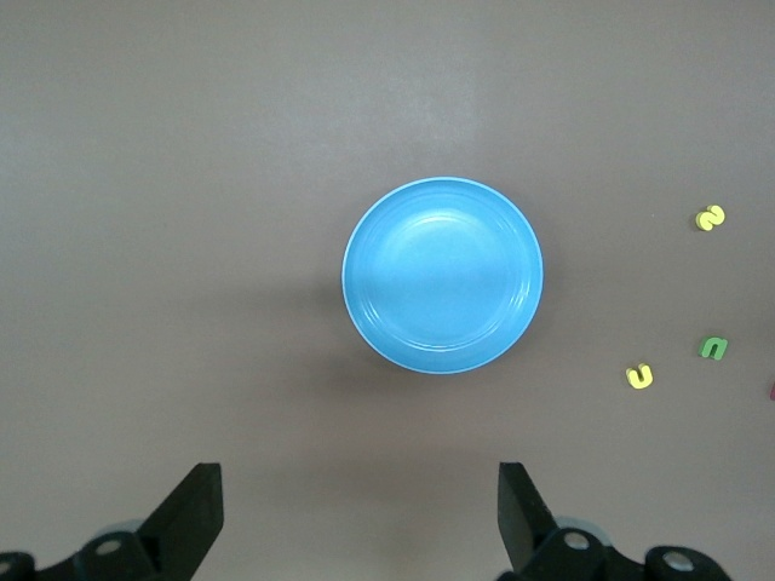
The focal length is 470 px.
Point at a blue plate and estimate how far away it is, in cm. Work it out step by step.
Position in the image: (442, 269)
Edges: (342, 275), (541, 275)
Size in pixels = 541 - 342 = 199 px
Physical size ≈ 19.6 cm
Depth = focal length × physical size / size in pixels = 470 × 19.6 / 199 = 46.3 cm
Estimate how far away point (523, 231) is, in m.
0.454
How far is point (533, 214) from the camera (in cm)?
47.2
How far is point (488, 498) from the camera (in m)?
0.535
